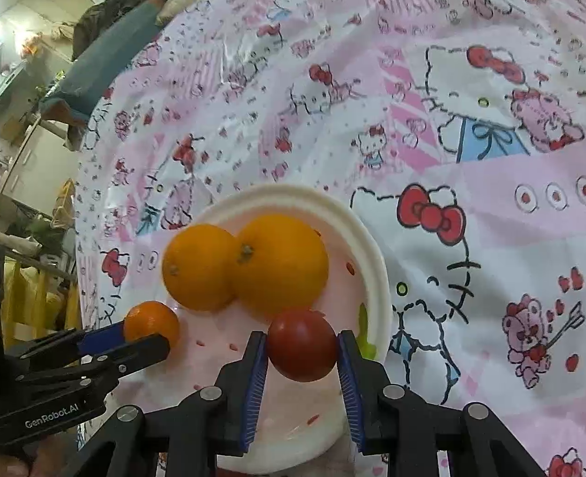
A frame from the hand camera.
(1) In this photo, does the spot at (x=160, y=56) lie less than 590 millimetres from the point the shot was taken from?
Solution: yes
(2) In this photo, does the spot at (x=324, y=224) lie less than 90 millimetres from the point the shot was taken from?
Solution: no
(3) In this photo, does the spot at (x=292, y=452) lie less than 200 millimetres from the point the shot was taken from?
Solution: yes
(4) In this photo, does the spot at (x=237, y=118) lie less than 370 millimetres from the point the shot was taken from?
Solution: yes
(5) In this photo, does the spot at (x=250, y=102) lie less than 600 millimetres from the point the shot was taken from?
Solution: yes
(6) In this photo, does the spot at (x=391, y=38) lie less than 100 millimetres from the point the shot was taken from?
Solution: no
